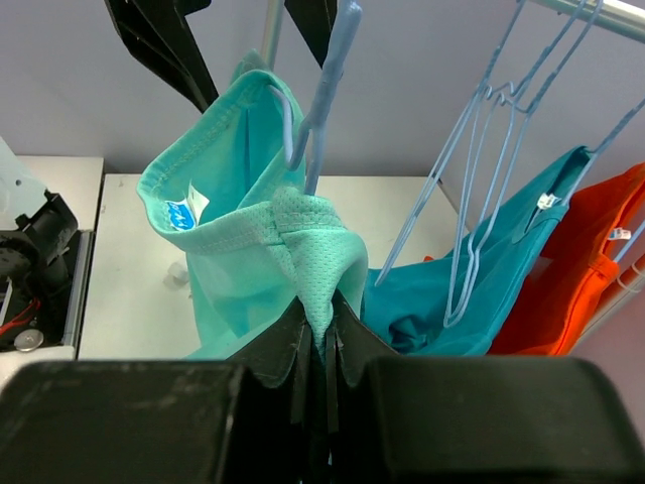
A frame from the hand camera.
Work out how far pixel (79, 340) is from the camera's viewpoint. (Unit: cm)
About 51.7 cm.
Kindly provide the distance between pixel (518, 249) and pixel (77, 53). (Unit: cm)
About 66.0 cm.
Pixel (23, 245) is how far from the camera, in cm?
About 43.5 cm.
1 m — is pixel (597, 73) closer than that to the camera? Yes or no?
Yes.
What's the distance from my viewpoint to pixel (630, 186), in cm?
About 47.3 cm.
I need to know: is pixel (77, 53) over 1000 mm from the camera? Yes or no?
No.
